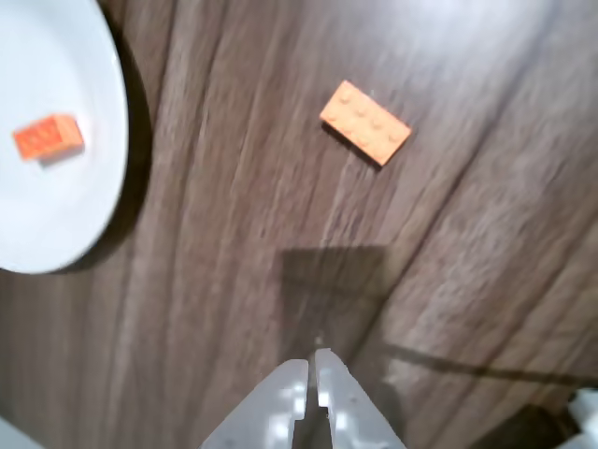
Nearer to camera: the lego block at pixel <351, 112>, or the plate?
lego block

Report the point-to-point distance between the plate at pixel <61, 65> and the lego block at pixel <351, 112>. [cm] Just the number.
17.3

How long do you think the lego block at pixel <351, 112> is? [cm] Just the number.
3.3

